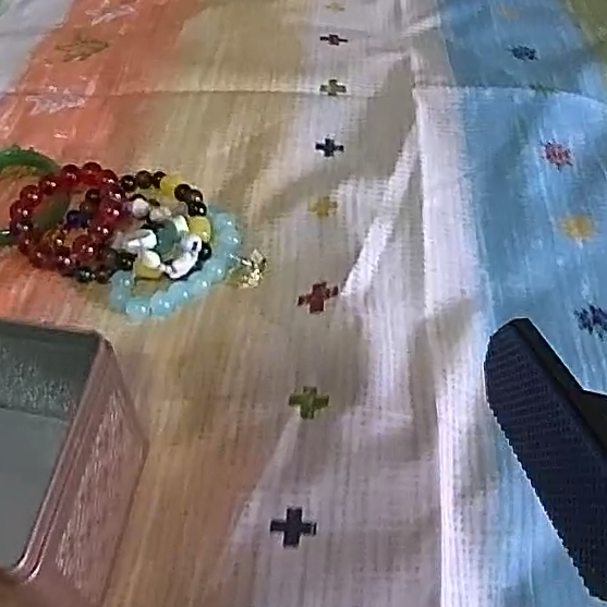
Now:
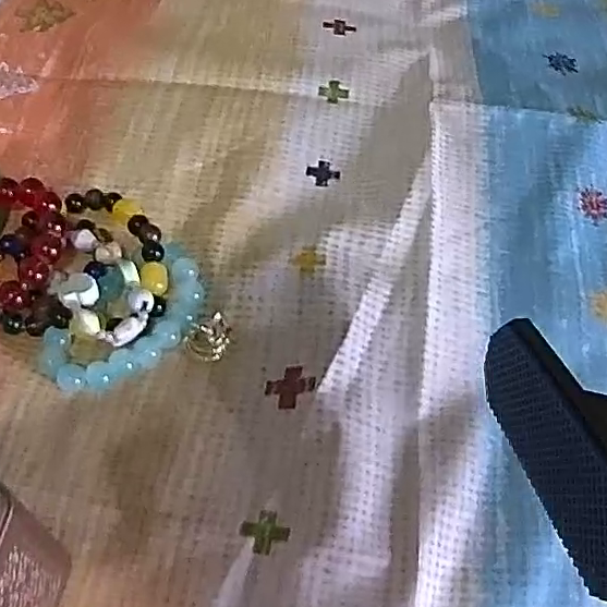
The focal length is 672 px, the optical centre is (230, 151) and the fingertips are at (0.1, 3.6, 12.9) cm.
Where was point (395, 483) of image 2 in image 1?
[410, 360]
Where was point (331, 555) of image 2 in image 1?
[365, 411]
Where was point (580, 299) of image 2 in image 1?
[551, 224]
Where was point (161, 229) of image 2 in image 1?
[202, 193]
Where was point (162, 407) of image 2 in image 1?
[215, 322]
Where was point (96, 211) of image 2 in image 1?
[145, 189]
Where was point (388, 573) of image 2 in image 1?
[414, 425]
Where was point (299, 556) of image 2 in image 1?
[338, 415]
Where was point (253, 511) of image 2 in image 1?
[297, 387]
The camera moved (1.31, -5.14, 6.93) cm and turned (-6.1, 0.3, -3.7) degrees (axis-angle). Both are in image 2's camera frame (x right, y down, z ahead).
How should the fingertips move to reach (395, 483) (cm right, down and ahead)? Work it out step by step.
Match in image 1: (410, 360)
Lens distortion: too large to triangulate
Depth ≈ 20.8 cm
Right of the camera ≈ 5.7 cm
Down from the camera ≈ 11.5 cm
Offset = (right, down, depth) - fingertips = (5.7, 11.5, 20.8) - (0.1, 3.6, 12.9) = (5.6, 7.9, 7.9) cm
Would closing now pinch that exact spot? no
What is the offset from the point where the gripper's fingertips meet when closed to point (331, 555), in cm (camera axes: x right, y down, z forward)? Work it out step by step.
Match in image 1: (365, 411)
Lens distortion: too large to triangulate
Depth ≈ 18.7 cm
Right of the camera ≈ 3.3 cm
Down from the camera ≈ 13.1 cm
Offset = (right, down, depth) - fingertips = (3.3, 13.1, 18.7) - (0.1, 3.6, 12.9) = (3.2, 9.5, 5.8) cm
Would closing now pinch that exact spot? no
